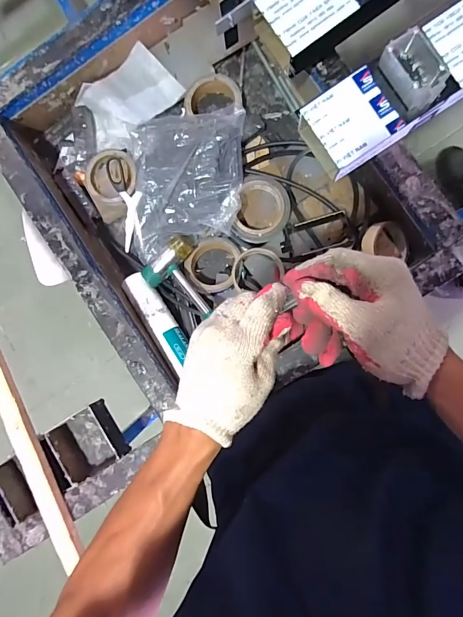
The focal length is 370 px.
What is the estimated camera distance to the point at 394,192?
21.98 inches

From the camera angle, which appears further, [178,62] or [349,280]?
[178,62]

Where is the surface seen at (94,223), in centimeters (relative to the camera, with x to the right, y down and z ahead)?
(-24.5, -15.2, 66.0)

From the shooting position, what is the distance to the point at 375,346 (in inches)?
11.44

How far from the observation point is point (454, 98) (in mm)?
498

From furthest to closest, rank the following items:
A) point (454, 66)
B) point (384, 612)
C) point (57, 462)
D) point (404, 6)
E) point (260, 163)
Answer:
point (404, 6)
point (260, 163)
point (57, 462)
point (454, 66)
point (384, 612)

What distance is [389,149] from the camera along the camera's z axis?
542 millimetres

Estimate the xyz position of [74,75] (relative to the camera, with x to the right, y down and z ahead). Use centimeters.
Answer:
(-26.9, -39.8, 63.2)

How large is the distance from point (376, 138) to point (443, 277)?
21.7 centimetres

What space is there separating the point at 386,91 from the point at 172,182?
336mm

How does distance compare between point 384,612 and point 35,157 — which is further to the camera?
point 35,157

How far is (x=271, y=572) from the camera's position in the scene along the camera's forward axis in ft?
0.746

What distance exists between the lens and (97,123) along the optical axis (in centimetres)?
69.5

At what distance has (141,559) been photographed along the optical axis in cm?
32.3

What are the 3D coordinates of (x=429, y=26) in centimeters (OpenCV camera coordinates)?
(26.5, -37.7, 49.5)

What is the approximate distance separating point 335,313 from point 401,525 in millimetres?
153

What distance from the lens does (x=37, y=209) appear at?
59.2cm

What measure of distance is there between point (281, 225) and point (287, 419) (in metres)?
0.336

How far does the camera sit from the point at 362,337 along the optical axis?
29.1 cm

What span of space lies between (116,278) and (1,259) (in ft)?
3.134

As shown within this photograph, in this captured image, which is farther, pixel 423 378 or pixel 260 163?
pixel 260 163

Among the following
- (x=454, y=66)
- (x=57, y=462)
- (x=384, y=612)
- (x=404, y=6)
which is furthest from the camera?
(x=404, y=6)

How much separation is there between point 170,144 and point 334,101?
0.262 meters
